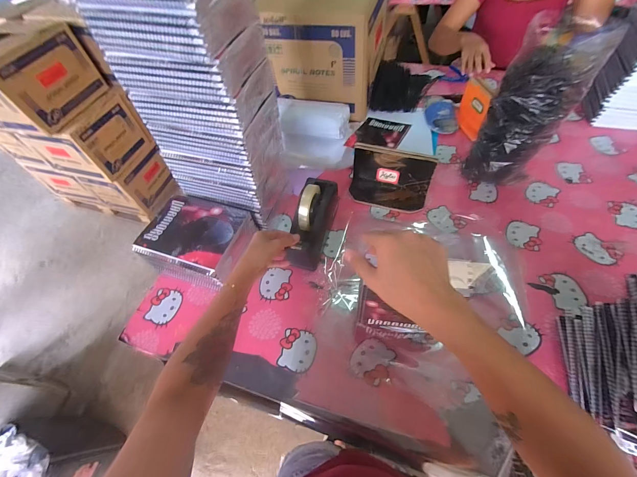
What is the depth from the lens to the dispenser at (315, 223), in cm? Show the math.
Edge pixels: (324, 179), (299, 268)
True size parallel to the image plane ≈ 20.9 cm
Size in pixels = √((324 - 299)² + (268 - 179)²) = 92 px
Focal length ≈ 290 px
Distance = focal length · true size / size in pixels = 290 · 20.9 / 92 = 65.9 cm
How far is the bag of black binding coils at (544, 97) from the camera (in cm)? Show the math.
Edge pixels: (581, 22), (472, 182)
True size parallel to the image plane ≈ 42.9 cm
Size in pixels = √((581 - 472)² + (182 - 22)²) = 194 px
Distance = focal length · true size / size in pixels = 290 · 42.9 / 194 = 64.1 cm
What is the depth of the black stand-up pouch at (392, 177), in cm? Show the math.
Edge pixels: (352, 171), (429, 186)
True size parallel to the image plane ≈ 19.6 cm
Size in pixels = √((429 - 352)² + (186 - 171)²) = 78 px
Distance = focal length · true size / size in pixels = 290 · 19.6 / 78 = 72.9 cm
